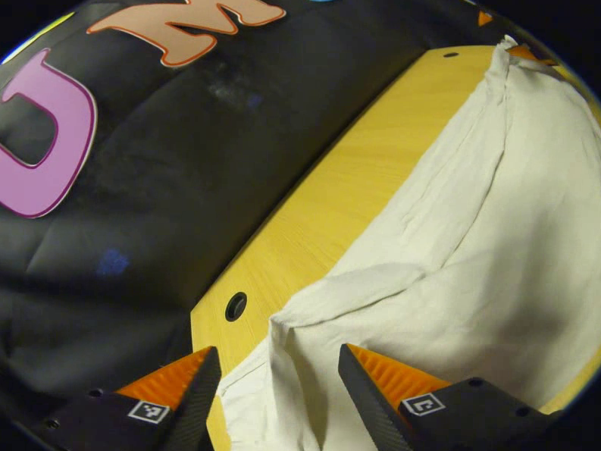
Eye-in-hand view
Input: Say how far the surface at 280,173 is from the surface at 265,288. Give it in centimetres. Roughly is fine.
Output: about 24 cm
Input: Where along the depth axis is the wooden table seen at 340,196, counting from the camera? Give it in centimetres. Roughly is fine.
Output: about 36 cm
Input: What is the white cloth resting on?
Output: The white cloth is lying on a yellowish wooden surface.
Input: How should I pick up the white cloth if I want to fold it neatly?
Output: Grip it by two corners, lift it and smooth out the creases before folding.
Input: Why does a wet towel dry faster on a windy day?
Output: Wind carries away the moist air around the towel, so water evaporates faster.
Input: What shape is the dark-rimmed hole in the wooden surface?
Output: Round
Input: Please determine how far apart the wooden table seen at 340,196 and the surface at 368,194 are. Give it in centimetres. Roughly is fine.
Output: about 5 cm
